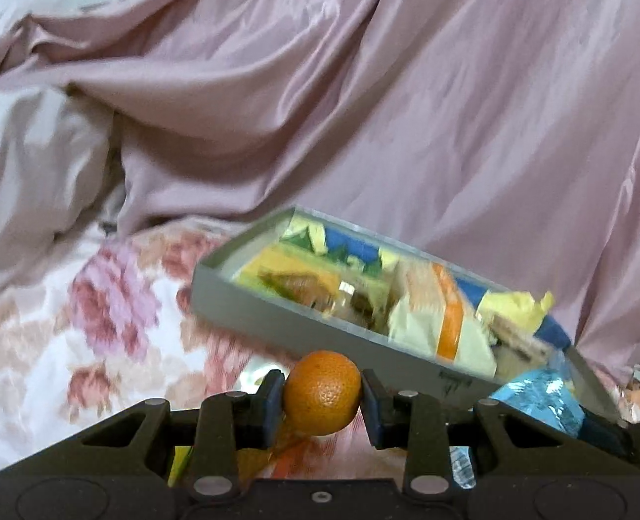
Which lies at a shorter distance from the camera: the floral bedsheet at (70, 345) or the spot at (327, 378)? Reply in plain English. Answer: It looks like the spot at (327, 378) is nearer.
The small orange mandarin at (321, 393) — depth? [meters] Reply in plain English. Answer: Approximately 0.129 metres.
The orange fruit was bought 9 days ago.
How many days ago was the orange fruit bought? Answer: 9 days ago
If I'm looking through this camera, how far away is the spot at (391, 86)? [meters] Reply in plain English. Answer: Looks like 0.521 metres.
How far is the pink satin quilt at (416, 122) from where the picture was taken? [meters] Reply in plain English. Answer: Looks like 0.522 metres.
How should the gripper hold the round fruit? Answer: Grip it gently around its sides so the skin isn't bruised.
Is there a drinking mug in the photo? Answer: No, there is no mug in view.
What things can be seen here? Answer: Orange fruit, black gripper, grey box, wrapped packets, floral sheet, pink fabric
